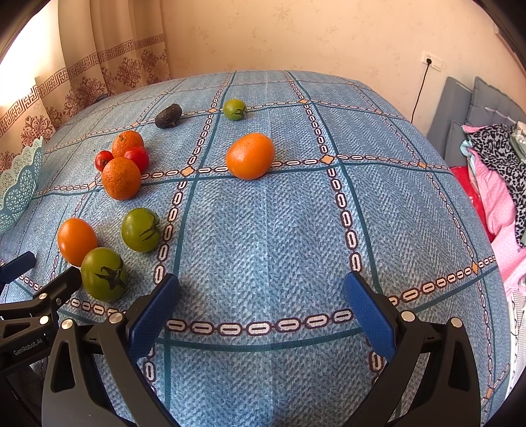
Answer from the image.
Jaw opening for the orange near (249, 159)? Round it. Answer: Approx. 4 centimeters
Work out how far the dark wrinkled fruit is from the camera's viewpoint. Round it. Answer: Approx. 21 centimeters
